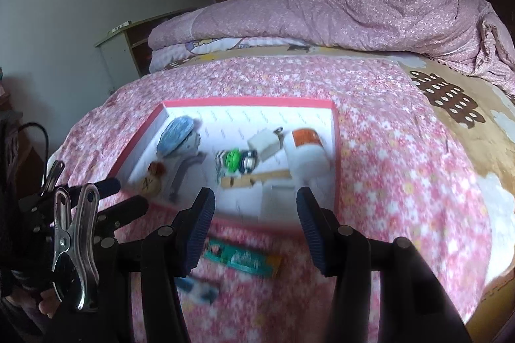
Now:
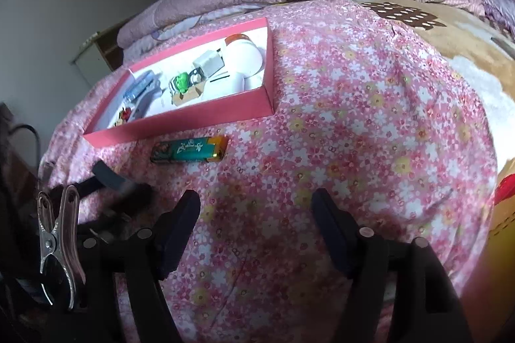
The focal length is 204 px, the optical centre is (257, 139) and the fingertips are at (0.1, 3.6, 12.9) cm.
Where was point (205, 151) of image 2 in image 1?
[262, 269]
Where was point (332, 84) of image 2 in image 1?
[386, 217]
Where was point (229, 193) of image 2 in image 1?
[281, 309]
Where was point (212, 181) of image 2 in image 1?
[265, 295]
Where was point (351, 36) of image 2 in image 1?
[413, 156]
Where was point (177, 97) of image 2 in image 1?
[227, 181]
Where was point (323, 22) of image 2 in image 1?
[388, 122]
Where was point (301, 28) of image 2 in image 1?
[367, 128]
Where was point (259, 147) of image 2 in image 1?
[313, 273]
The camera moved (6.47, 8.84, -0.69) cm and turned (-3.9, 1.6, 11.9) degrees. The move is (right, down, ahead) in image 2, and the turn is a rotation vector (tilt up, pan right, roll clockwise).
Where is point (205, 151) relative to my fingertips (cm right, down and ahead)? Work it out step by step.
Match in image 1: (262, 269)
Lens distortion: too large to triangulate
Depth by eye ~ 16.2 cm
Right of the camera = (x - centre x) * depth / focal length = (205 - 257) * 16.2 / 204 = -4.1 cm
Down from the camera = (y - centre y) * depth / focal length = (151 - 139) * 16.2 / 204 = 1.0 cm
From the fingertips = (right, down, depth) - fingertips = (-4.1, 1.0, 16.2) - (0.1, 3.6, 12.9) = (-4.2, -2.6, 3.3) cm
Between the fingers? no
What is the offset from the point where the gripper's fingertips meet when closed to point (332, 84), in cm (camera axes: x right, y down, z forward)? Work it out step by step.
Match in image 1: (386, 217)
Lens distortion: too large to triangulate
Depth by eye ~ 17.4 cm
Right of the camera ~ 6.9 cm
Down from the camera ~ -5.1 cm
From the fingertips = (right, down, depth) - fingertips = (6.9, -5.1, 17.4) - (0.1, 3.6, 12.9) = (6.8, -8.7, 4.5) cm
Between the fingers? no
